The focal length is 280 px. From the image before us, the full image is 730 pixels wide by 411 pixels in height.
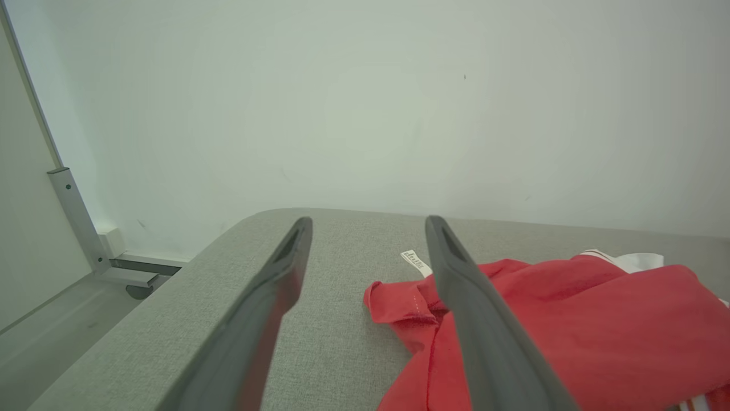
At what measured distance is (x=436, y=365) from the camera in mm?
197

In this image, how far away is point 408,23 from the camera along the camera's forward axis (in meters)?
0.54

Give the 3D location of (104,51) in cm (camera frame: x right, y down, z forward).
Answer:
(-62.8, -40.0, 63.0)

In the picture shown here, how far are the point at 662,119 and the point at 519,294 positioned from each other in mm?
591

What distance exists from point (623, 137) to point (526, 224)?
0.33m

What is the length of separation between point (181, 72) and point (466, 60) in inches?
24.97

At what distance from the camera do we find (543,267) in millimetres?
296

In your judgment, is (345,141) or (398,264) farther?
(345,141)

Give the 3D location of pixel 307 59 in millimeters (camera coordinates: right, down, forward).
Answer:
(-123, -334, 583)

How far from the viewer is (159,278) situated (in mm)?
815

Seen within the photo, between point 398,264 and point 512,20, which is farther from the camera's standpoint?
point 512,20

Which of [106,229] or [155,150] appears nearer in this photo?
[155,150]

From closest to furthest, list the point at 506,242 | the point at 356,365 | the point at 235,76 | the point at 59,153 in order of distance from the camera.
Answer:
the point at 356,365 → the point at 506,242 → the point at 235,76 → the point at 59,153

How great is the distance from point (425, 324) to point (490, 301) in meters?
0.16

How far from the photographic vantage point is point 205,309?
30.0 cm

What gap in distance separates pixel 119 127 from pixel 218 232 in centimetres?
36.7

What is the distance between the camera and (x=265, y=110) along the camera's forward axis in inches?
24.99

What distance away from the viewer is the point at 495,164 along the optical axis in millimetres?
615

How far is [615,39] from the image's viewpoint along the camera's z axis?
1.634 feet

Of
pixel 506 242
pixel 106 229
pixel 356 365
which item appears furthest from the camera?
pixel 106 229

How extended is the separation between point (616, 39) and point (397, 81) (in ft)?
1.39

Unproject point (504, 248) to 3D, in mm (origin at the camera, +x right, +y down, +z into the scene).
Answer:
(200, 45, 396)

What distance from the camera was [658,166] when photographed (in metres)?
0.57
